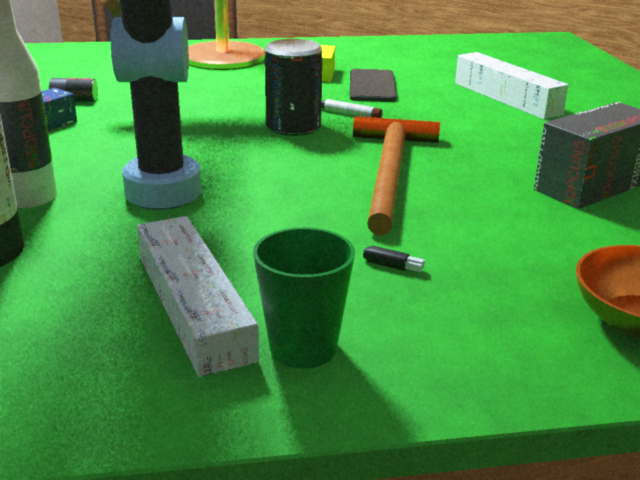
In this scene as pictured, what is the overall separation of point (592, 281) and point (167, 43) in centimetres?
44.8

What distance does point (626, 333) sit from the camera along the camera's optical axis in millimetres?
621

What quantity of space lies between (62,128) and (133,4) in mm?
356

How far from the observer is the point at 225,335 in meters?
0.572

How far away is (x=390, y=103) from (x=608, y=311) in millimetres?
606

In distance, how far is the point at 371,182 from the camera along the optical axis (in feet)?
2.938

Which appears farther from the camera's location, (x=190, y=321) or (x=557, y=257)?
(x=557, y=257)

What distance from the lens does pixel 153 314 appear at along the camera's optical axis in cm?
65.2

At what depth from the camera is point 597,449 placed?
55.1 cm

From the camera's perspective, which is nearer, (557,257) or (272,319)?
(272,319)

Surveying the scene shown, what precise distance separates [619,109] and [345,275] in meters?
0.490

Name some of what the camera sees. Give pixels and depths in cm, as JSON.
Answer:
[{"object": "marker", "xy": [351, 109], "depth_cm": 108.5}, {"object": "plug", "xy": [392, 259], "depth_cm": 71.8}]

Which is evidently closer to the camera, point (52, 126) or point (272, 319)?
point (272, 319)

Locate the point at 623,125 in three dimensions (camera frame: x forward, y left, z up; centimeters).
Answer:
(84.1, -32.5, 12.3)

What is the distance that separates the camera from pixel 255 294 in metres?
0.682

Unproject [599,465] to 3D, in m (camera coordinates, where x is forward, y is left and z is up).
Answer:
(1.734, -0.617, -0.498)

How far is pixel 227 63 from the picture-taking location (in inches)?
50.21

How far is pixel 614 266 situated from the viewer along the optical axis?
690 mm
